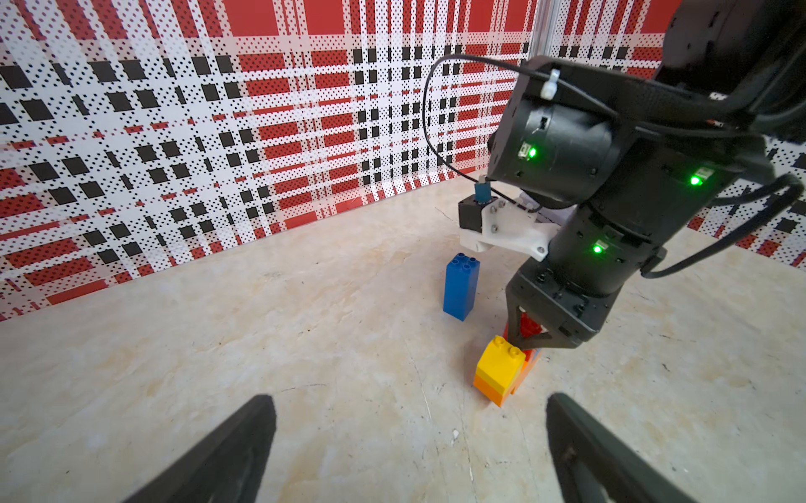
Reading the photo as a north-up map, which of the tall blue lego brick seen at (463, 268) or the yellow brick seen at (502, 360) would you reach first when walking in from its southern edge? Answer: The yellow brick
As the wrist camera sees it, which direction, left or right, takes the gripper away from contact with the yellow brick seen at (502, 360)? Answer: Left
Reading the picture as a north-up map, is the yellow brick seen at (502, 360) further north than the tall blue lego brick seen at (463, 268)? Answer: No
